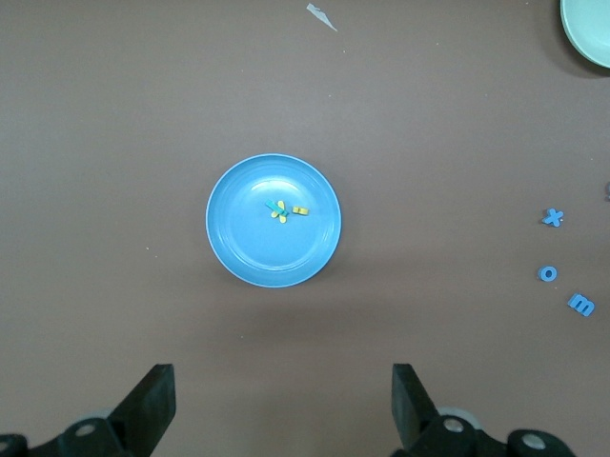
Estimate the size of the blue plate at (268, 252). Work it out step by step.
Actual size: about 19.7 cm
Edges: (273, 153), (273, 287)
Apparent size = 287 - 153 = 134 px
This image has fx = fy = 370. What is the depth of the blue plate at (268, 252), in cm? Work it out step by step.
Depth = focal length * actual size / apparent size = 370 * 19.7 / 134 = 54.4 cm
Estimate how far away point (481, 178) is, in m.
0.558
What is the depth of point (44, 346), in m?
0.591
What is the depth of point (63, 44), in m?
0.529
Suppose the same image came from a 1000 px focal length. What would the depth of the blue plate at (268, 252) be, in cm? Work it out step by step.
Depth = focal length * actual size / apparent size = 1000 * 19.7 / 134 = 147.0 cm
